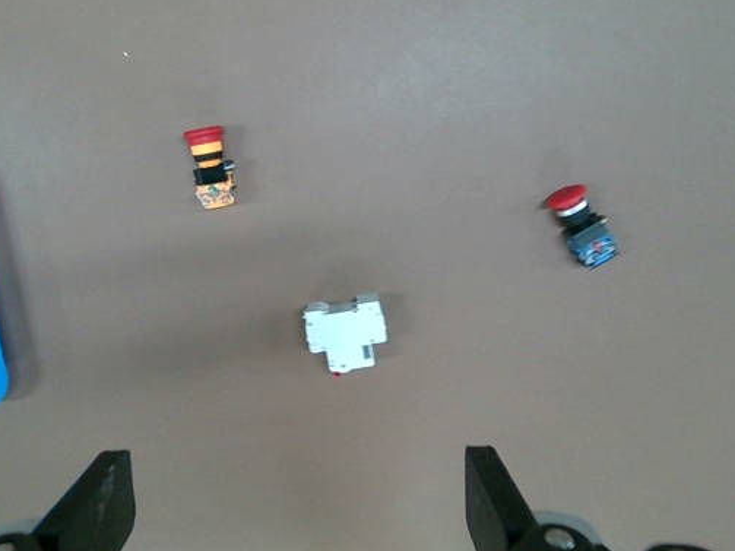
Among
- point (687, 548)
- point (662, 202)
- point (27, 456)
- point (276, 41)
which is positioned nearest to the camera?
point (687, 548)

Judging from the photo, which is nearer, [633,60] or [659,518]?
[633,60]

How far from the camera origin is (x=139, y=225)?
1.864ft

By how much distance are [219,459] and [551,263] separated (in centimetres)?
41.8

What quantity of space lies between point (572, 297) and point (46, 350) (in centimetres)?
56.3

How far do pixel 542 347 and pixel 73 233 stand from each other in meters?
0.505

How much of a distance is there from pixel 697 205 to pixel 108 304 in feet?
2.011

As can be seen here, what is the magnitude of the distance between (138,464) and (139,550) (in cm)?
11.3

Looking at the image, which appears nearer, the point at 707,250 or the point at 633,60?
the point at 633,60

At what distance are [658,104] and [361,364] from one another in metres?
0.385

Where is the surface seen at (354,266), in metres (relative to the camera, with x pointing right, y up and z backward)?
(-0.014, 0.009, -0.584)

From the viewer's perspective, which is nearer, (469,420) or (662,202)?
(662,202)

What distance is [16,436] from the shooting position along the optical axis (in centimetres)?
61.9

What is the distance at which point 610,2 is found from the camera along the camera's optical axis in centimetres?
53.0

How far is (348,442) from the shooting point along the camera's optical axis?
24.82 inches

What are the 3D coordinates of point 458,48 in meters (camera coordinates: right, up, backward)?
(0.086, 0.217, -0.537)

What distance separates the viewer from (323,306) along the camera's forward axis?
57.9cm

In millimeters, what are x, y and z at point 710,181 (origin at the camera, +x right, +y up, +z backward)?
(340, 93, -572)

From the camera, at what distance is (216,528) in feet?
2.141

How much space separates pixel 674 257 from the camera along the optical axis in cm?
59.0

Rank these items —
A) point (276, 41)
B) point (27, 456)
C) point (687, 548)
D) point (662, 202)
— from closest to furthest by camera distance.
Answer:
point (687, 548) < point (276, 41) < point (662, 202) < point (27, 456)

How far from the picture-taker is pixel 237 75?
21.12 inches

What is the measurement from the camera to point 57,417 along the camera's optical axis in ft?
2.017
